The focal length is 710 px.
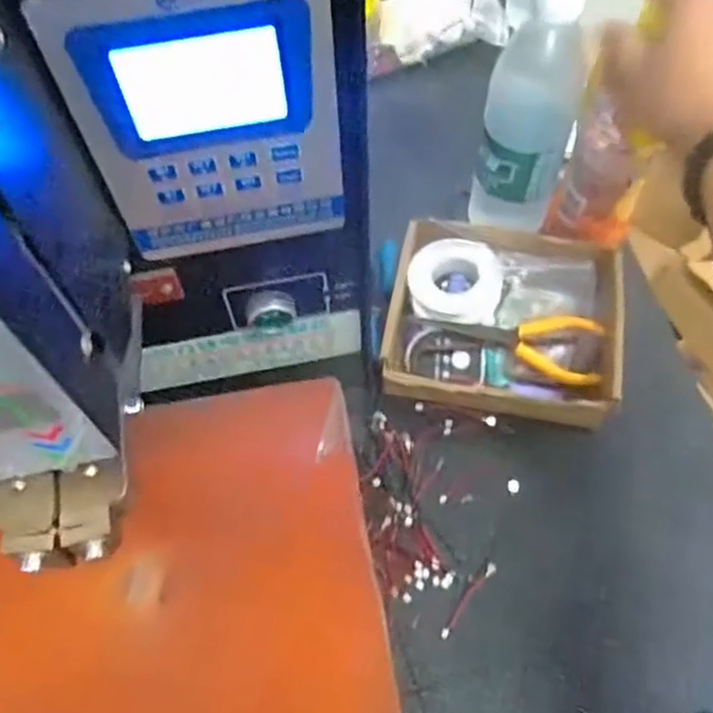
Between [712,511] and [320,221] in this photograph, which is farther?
[712,511]

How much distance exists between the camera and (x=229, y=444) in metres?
0.42

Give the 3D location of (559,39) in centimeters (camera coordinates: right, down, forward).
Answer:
(12.8, -20.0, 45.0)

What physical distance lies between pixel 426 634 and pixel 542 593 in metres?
0.08

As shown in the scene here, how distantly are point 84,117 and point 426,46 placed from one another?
0.55m

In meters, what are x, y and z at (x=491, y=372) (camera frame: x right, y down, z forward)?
(0.100, 0.012, 0.529)

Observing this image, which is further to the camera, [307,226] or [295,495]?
[295,495]

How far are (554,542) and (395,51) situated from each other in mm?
528

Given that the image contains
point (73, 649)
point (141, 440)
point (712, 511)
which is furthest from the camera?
point (712, 511)

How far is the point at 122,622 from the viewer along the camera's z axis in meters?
0.37

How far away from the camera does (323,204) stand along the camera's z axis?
36.3cm

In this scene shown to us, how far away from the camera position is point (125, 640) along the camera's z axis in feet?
1.21

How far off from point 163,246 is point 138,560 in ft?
0.55

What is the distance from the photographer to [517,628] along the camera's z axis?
470 mm

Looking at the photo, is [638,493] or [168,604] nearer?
[168,604]

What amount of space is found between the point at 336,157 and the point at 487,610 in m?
0.31

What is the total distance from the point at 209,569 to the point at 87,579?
0.208 ft

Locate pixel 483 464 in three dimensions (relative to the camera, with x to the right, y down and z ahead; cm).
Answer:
(9.3, 7.9, 52.2)

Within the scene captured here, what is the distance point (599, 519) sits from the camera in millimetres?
495

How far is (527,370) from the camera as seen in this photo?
0.53m

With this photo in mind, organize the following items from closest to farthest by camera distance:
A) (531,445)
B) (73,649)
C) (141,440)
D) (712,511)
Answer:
(73,649), (141,440), (712,511), (531,445)

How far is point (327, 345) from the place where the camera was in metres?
0.48

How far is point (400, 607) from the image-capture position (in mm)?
473
